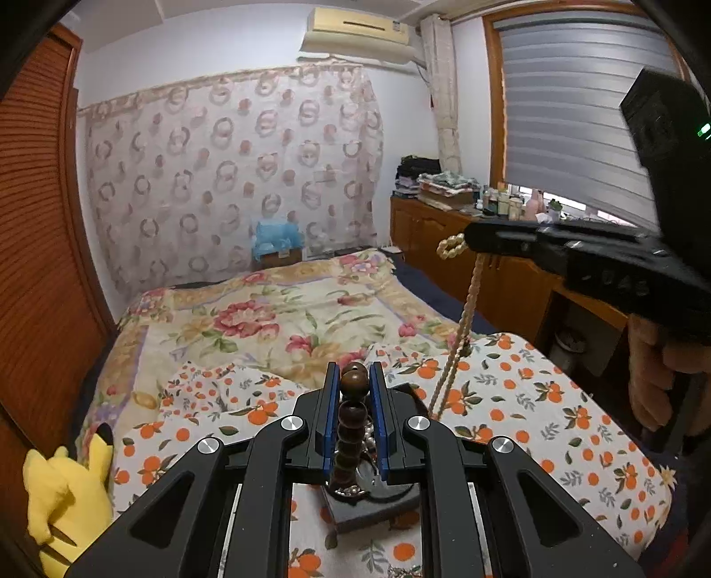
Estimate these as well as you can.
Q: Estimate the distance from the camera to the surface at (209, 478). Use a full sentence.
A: The distance between the lens and the surface at (209, 478) is 0.05 meters.
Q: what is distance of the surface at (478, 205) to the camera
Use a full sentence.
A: The surface at (478, 205) appears at a camera distance of 1.63 meters.
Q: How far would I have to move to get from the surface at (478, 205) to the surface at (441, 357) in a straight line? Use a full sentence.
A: As the crow flies, the surface at (478, 205) to the surface at (441, 357) is 1.59 meters.
